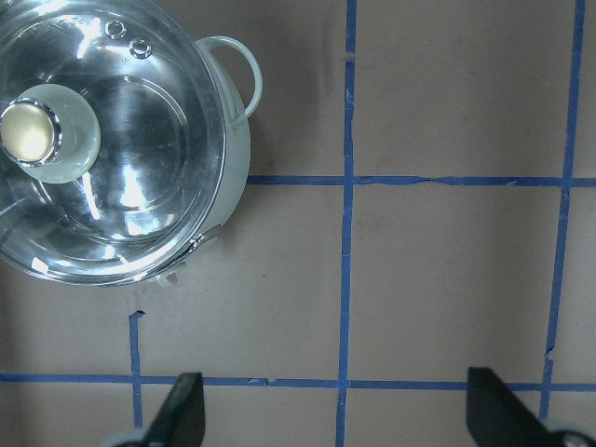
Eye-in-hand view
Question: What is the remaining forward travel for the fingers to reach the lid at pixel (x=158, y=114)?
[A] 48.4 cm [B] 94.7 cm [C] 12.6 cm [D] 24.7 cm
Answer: D

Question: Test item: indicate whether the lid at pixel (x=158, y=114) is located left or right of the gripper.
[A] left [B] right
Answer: A

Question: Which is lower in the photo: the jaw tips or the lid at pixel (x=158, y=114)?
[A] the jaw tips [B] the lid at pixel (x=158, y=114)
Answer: A

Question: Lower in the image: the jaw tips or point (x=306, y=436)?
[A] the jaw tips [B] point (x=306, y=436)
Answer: B

